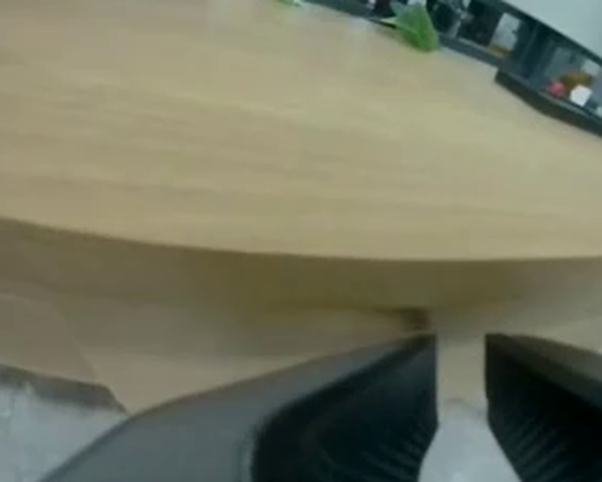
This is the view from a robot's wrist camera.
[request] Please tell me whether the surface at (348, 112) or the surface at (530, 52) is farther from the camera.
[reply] The surface at (530, 52)
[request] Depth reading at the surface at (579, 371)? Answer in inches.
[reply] 2in
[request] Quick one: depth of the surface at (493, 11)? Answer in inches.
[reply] 39in
